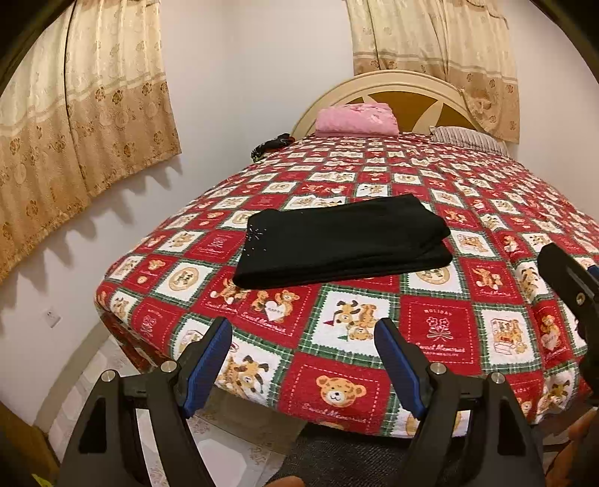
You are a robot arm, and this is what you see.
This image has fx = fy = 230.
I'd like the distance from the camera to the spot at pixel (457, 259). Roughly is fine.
283 mm

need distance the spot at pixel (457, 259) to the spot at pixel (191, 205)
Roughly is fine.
690 mm

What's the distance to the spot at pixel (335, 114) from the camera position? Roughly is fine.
1336 mm

